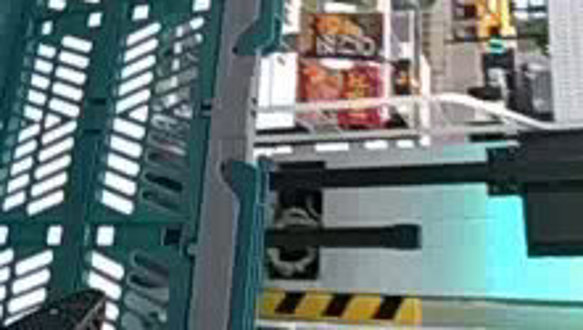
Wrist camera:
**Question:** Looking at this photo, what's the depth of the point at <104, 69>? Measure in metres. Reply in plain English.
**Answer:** The camera depth at the point at <104, 69> is 0.45 m.

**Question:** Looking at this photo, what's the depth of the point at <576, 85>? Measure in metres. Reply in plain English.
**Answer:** The camera depth at the point at <576, 85> is 1.28 m.

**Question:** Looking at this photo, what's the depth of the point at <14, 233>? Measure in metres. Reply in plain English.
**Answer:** The camera depth at the point at <14, 233> is 0.44 m.

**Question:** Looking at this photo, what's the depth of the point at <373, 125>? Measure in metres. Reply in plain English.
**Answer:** The camera depth at the point at <373, 125> is 1.49 m.

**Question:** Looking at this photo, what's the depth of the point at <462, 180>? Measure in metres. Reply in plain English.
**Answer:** The camera depth at the point at <462, 180> is 1.28 m.

